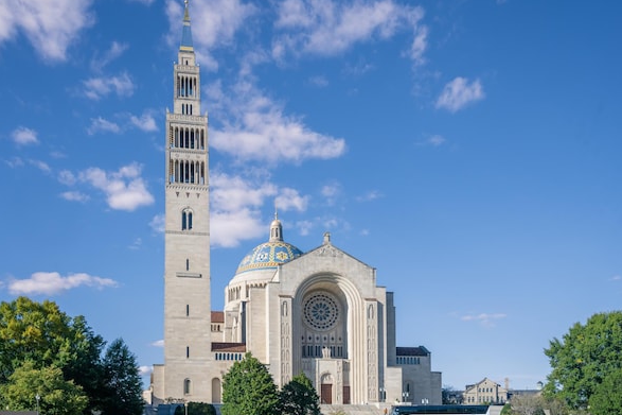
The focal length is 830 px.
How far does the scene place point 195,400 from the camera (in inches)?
2874

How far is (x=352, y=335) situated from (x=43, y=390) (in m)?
33.5

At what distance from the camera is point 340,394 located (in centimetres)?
7594

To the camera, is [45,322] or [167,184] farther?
[167,184]

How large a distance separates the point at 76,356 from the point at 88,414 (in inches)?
189

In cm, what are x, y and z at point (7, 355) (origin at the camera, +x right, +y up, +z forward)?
(-2077, -1010, 5670)

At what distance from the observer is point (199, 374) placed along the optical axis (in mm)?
73702

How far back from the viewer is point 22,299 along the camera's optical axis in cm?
5789

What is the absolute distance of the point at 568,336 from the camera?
213 ft

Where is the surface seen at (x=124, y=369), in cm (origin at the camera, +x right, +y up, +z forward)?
(-1452, -1262, 6447)

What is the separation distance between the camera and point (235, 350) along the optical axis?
76.1 meters

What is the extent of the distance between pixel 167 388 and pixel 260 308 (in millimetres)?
10990

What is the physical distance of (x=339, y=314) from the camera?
7983 centimetres

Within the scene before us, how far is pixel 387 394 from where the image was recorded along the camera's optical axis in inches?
3019

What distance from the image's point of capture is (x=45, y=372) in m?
52.2

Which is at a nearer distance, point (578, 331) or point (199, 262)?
point (578, 331)

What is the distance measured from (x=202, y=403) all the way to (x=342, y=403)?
13.7m

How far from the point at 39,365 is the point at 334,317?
31.1 m

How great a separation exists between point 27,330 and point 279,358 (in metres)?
24.8

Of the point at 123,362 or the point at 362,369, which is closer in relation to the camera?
the point at 123,362

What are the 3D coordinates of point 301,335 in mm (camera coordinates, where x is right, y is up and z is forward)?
(-896, -12029, 77854)
